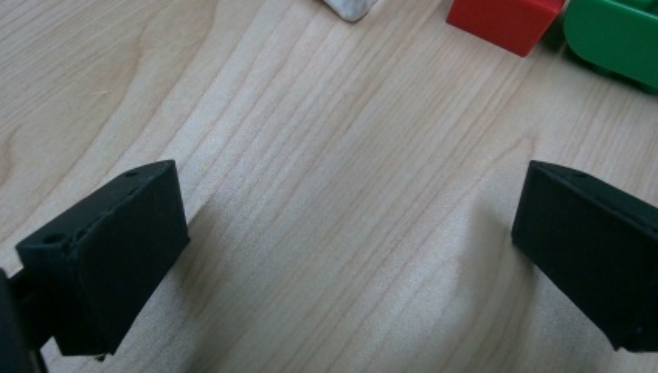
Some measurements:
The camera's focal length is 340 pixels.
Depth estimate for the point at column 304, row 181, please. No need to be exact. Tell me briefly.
It's about 10 cm away.
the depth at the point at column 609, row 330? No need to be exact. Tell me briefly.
Roughly 6 cm.
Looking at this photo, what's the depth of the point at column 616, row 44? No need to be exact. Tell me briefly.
I'd say 10 cm.
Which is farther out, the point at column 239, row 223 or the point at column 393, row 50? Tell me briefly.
The point at column 393, row 50 is farther.
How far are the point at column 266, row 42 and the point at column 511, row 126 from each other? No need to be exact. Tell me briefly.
Best guess: 9 cm.
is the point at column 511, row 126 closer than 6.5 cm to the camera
nope
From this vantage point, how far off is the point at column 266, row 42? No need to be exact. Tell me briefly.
That's 12 cm.
